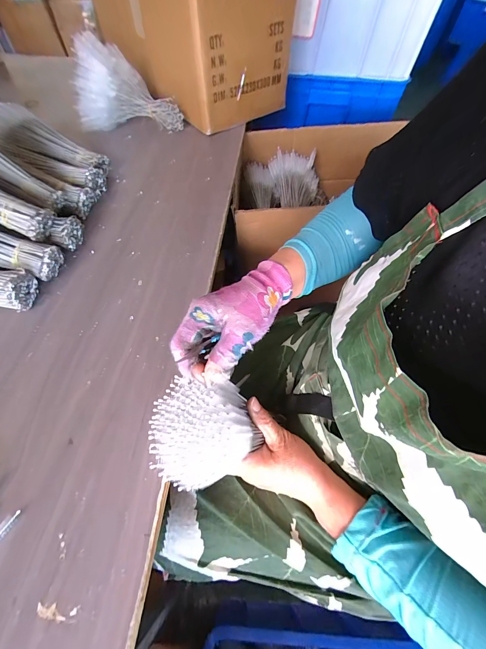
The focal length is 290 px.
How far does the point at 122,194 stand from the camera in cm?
53.1

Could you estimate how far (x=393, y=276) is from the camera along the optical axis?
214 mm

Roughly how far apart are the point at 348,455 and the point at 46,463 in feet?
0.997

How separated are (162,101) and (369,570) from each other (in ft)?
2.801

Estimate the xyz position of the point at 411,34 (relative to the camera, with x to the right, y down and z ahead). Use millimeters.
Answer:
(363, -625, 618)

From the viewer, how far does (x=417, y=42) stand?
0.637 metres

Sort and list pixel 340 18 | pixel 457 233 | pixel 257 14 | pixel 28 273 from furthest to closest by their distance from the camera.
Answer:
1. pixel 340 18
2. pixel 257 14
3. pixel 28 273
4. pixel 457 233

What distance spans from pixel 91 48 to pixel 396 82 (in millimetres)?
699

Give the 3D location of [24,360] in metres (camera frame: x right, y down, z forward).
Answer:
(-0.266, 0.044, 0.349)

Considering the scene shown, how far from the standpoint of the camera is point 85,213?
489mm

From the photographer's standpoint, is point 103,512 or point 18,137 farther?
point 18,137

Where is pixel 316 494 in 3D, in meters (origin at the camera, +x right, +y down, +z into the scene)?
(0.074, 0.170, 0.288)

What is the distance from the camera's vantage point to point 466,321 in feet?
0.589

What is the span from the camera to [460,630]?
0.678 ft

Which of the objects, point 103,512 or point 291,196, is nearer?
point 103,512

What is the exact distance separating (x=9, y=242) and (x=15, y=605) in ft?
1.296

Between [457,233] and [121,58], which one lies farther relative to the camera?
[121,58]

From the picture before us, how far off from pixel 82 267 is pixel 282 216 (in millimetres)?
363

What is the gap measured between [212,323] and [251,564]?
27.8 cm

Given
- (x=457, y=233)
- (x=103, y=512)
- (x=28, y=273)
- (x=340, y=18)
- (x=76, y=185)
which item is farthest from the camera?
(x=340, y=18)

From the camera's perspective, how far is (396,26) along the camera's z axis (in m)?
0.643

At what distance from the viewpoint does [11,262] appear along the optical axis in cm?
38.9

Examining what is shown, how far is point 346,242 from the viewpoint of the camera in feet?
1.060
